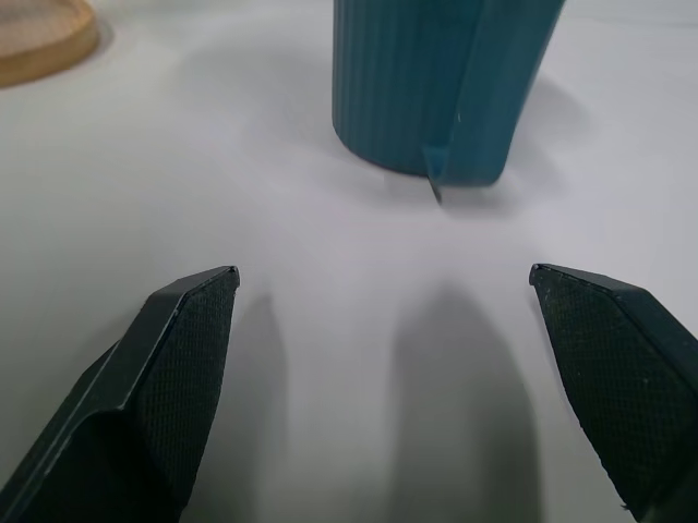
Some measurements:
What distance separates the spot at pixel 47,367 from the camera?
10.2 cm

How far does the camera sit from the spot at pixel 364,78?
14.2 cm

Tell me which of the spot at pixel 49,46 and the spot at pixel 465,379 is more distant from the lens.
the spot at pixel 49,46

